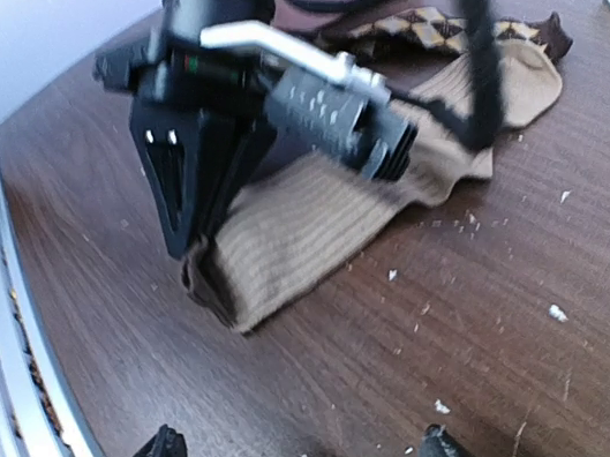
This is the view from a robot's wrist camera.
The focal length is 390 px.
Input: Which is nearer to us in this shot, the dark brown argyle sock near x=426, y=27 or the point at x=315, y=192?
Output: The point at x=315, y=192.
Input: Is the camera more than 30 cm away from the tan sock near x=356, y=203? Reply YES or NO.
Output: NO.
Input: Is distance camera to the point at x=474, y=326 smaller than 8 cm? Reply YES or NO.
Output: NO.
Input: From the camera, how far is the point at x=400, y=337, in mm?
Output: 153 mm.
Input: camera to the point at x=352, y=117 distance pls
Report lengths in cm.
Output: 11.8 cm.
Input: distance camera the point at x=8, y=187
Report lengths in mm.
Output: 338 mm.
